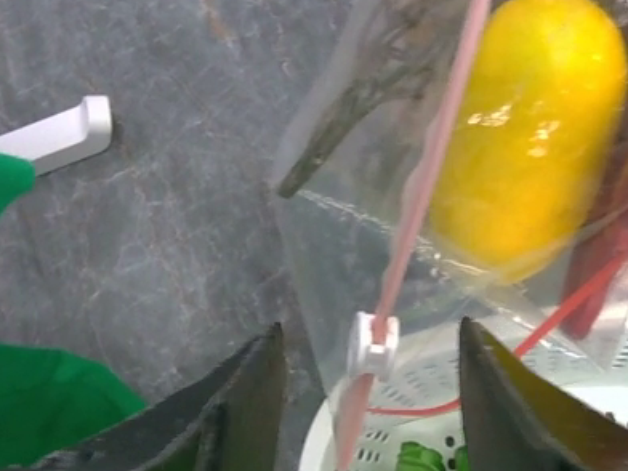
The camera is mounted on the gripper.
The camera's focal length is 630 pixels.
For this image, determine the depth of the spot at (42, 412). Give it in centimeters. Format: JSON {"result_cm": 34.2}
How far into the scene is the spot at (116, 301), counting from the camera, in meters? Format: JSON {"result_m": 0.427}
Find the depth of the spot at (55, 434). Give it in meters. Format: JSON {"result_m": 0.355}
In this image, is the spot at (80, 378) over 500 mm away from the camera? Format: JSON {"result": false}
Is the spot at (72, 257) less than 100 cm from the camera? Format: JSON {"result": true}
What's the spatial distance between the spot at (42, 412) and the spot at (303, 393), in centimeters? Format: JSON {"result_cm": 14.0}
